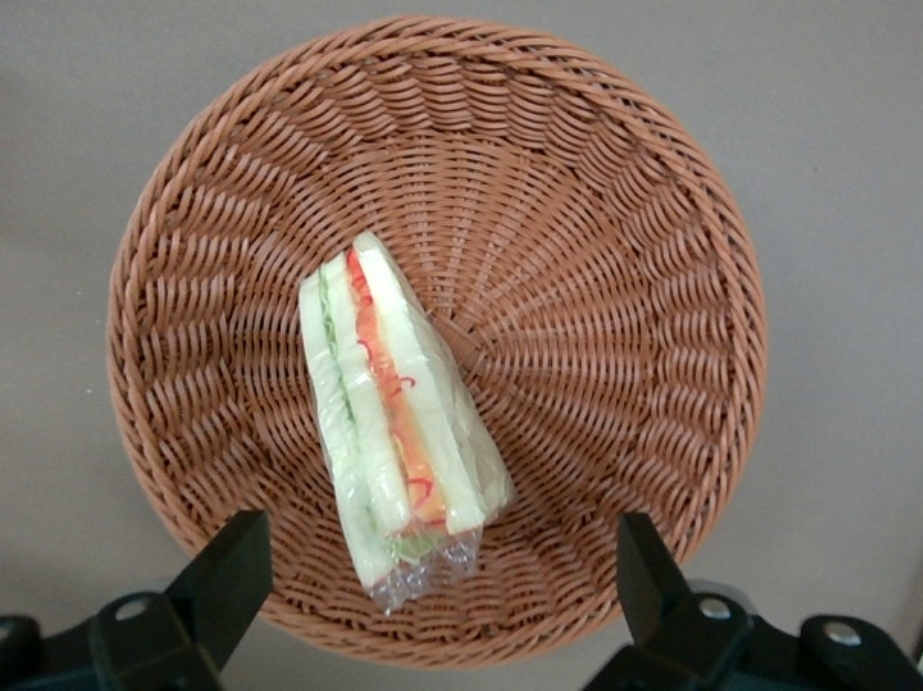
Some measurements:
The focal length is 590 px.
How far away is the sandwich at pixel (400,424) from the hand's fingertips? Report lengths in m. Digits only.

0.059

